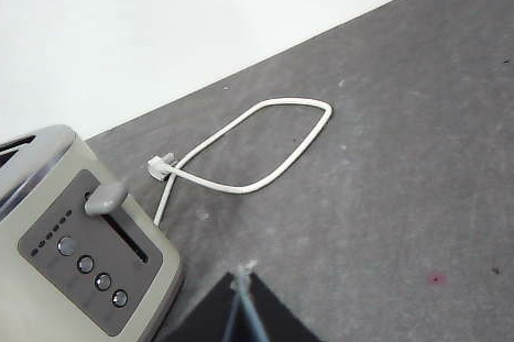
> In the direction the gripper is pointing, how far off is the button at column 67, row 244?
202 mm
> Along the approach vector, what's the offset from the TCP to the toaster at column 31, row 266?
178 mm
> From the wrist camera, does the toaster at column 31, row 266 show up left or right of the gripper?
Left
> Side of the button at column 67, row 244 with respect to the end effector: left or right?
Left
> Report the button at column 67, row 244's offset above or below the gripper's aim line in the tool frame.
96 mm down
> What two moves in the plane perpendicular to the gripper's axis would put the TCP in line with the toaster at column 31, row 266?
146 mm left; 100 mm down
